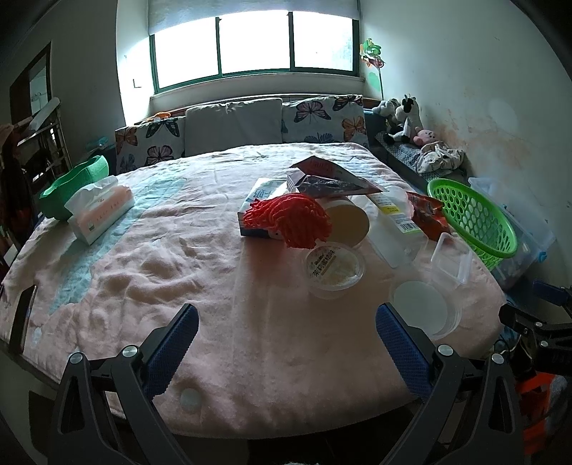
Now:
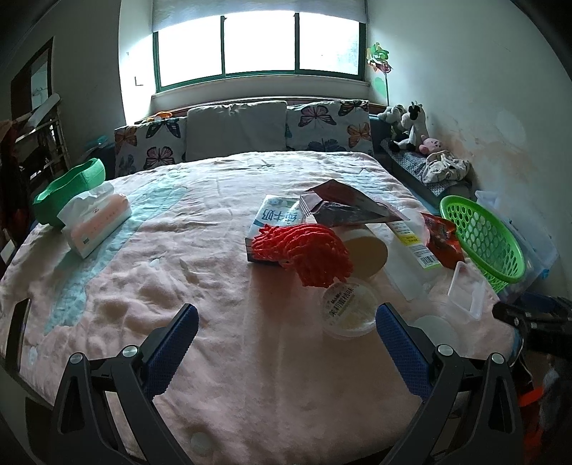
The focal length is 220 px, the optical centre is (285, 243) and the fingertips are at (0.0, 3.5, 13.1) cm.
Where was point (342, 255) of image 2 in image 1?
[321, 217]
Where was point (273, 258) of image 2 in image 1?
[261, 226]
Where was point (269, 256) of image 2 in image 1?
[258, 224]
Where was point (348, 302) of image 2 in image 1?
[330, 262]
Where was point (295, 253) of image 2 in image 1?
[278, 216]
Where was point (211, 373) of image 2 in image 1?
[203, 331]
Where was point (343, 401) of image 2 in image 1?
[329, 357]
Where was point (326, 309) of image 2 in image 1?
[310, 269]
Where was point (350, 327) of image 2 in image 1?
[332, 284]
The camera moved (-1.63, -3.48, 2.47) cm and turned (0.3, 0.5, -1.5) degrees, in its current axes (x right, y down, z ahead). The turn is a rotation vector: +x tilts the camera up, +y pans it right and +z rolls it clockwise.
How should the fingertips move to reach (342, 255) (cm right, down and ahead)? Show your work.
In image 1: (321, 217)
Lens distortion: small
Corrected for the turn = (321, 217) rotated by (-0.3, -0.5, 1.5) degrees = (320, 219)
Disparity in y = 219 - 255 = -36 px
Pixels from centre = 219 - 243 = -24 px
Depth = (focal length · move down - pixels from centre · move ahead) / disparity = (220 · (-3.48) - (-24) · 2.47) / (-36) = (-765.6 - (-59.28)) / (-36) = -706.32 / (-36) = 19.6 cm
Right of the camera = (x - centre x) · depth / focal length = (342 - 285) · 19.6 / 220 = 5.1 cm
Down from the camera = (y - centre y) · depth / focal length = (255 - 243) · 19.6 / 220 = 1.1 cm
From the fingertips = (right, down, depth) - fingertips = (5.1, 1.1, 19.6) - (0.0, 3.5, 13.1) = (5.1, -2.4, 6.5) cm
If I closed now, would that point be between the fingertips? no
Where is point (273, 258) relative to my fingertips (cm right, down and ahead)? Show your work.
In image 1: (261, 226)
Lens distortion: small
Corrected for the turn = (261, 226) rotated by (-0.3, -0.5, 1.5) degrees = (260, 226)
Disparity in y = 226 - 258 = -32 px
Pixels from centre = 226 - 243 = -17 px
Depth = (focal length · move down - pixels from centre · move ahead) / disparity = (220 · (-3.48) - (-17) · 2.47) / (-32) = (-765.6 - (-41.99)) / (-32) = -723.61 / (-32) = 22.6 cm
Right of the camera = (x - centre x) · depth / focal length = (273 - 285) · 22.6 / 220 = -1.2 cm
Down from the camera = (y - centre y) · depth / focal length = (258 - 243) · 22.6 / 220 = 1.5 cm
From the fingertips = (right, down, depth) - fingertips = (-1.2, 1.5, 22.6) - (0.0, 3.5, 13.1) = (-1.2, -2.0, 9.5) cm
If I closed now, would that point be between the fingertips? no
